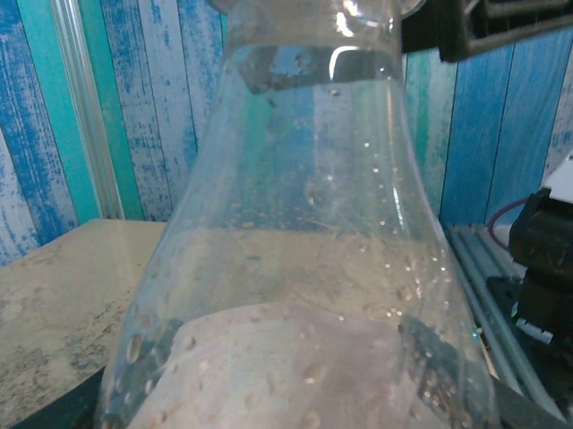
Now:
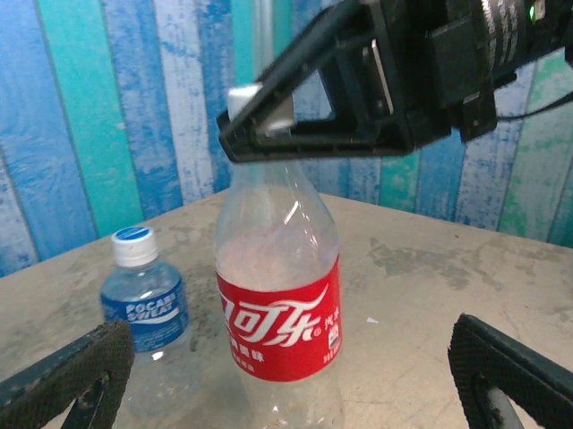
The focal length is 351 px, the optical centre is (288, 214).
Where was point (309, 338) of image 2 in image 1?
out of view
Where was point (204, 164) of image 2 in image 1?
[18, 212]
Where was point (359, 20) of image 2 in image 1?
moved
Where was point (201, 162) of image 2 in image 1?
[14, 210]
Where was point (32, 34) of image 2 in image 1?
out of view
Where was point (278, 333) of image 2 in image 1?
out of view
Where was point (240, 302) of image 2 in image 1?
moved
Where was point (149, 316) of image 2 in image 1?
out of view
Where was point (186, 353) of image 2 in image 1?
out of view
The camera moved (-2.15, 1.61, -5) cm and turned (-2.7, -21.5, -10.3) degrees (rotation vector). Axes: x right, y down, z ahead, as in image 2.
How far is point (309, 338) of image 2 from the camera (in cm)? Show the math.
Same point in image 1: out of view, so can't triangulate
Depth ~ 18.5 cm
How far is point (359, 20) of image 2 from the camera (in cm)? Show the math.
Same point in image 1: it moved, so can't triangulate
Depth ~ 12.8 cm
